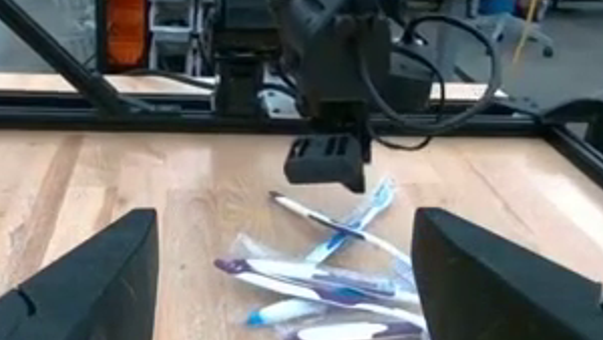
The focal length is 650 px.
How far apart are the point at column 270, row 31 and the point at column 113, row 202 in real space, point to point, in metres? Tell me briefly.
=> Around 0.244 meters.
What's the camera's distance to the point at column 324, row 65, in metres? Tell me briefly.
=> Somewhere near 0.431 meters.
Please tell me the depth of the point at column 270, row 31 as seen from the camera. Answer in metres. Tell me briefly.
=> Close to 0.678 meters.
